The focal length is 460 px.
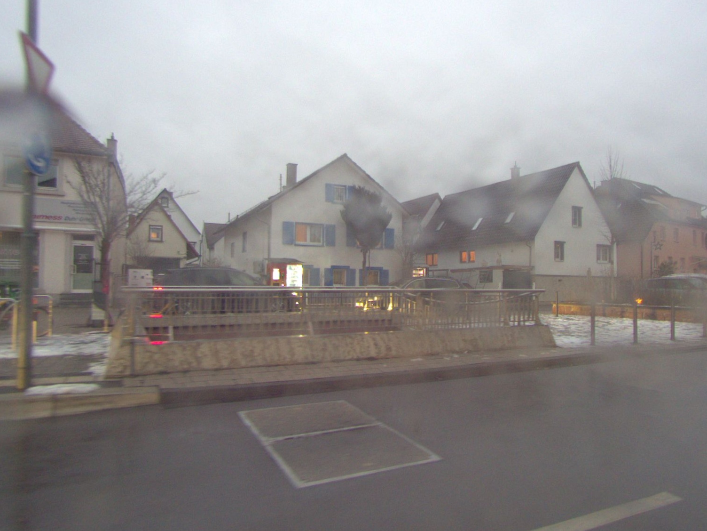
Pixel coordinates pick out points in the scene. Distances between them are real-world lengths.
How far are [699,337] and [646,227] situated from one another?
36.1 meters

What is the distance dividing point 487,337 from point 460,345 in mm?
665

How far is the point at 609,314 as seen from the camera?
16.5 meters

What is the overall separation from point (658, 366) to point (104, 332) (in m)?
10.5

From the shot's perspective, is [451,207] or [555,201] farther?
[451,207]

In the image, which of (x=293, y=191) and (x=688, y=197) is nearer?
(x=293, y=191)

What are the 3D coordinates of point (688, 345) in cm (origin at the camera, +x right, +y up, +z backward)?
(685, -157, -967)

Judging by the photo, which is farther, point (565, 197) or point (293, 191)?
point (565, 197)

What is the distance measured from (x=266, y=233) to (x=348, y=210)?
4601mm

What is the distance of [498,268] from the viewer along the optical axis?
29790mm

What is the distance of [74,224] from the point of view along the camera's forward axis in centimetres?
1896

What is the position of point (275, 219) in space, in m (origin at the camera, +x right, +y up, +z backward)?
(-4.08, 2.33, -24.16)

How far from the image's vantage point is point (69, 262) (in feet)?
62.9

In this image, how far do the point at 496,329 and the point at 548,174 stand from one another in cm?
2892

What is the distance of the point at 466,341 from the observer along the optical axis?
26.5ft

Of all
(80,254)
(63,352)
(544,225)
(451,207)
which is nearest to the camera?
(63,352)

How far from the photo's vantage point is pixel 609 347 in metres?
8.79

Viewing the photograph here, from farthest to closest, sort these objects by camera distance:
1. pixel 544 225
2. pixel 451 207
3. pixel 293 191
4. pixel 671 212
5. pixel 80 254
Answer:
pixel 671 212 > pixel 451 207 > pixel 544 225 > pixel 293 191 > pixel 80 254

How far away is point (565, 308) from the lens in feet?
61.3

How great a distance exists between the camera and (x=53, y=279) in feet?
61.6

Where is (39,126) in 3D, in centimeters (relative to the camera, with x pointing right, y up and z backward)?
(-349, 148, -506)

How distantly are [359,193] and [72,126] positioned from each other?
19523mm

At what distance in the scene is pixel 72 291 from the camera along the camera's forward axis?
18970mm
